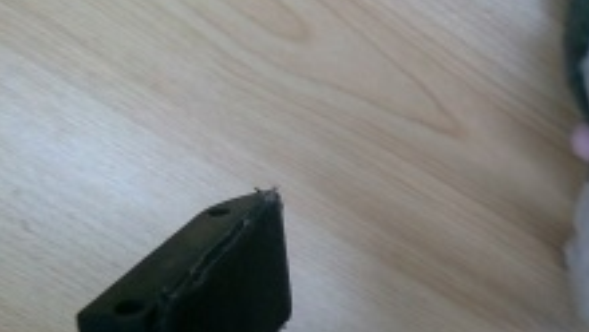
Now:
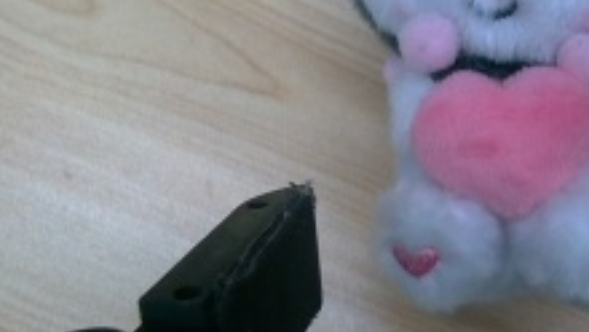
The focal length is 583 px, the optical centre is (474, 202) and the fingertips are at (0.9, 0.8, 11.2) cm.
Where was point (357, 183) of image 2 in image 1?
[513, 221]
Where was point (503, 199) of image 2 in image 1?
out of view
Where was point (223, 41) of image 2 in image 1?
[416, 82]
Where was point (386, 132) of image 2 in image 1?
[562, 188]
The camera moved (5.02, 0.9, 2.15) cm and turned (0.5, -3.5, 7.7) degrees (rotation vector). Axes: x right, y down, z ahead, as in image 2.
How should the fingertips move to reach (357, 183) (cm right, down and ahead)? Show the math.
Same point in image 1: (513, 221)
Lens distortion: small
With the camera's turn undone = (513, 221) rotated by (-0.5, 3.5, -7.7) degrees = (551, 218)
Parallax in x = 551 - 357 = 194 px
Pixels from centre = 551 - 474 = 77 px
Depth = (focal length · move right - pixels from centre · move ahead) / parallax = (583 · 5.02 - 77 · 2.15) / 194 = (2926.66 - 165.55) / 194 = 2761.11 / 194 = 14.2 cm
Right of the camera = (x - centre x) · depth / focal length = (357 - 474) · 14.2 / 583 = -2.8 cm
Down from the camera = (y - centre y) · depth / focal length = (183 - 202) · 14.2 / 583 = -0.5 cm
From the fingertips = (right, down, depth) - fingertips = (-2.8, -0.5, 14.2) - (0.9, 0.8, 11.2) = (-3.7, -1.3, 3.0) cm
Between the fingers? no
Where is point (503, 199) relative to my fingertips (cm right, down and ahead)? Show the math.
Same point in image 1: out of view, so can't triangulate
Estimated depth ≈ 9.3 cm
Right of the camera = (x - centre x) · depth / focal length = (503 - 474) · 9.3 / 583 = 0.5 cm
Down from the camera = (y - centre y) · depth / focal length = (199 - 202) · 9.3 / 583 = 0.0 cm
From the fingertips = (right, down, depth) - fingertips = (0.5, 0.0, 9.3) - (0.9, 0.8, 11.2) = (-0.4, -0.8, -1.9) cm
Between the fingers? maybe
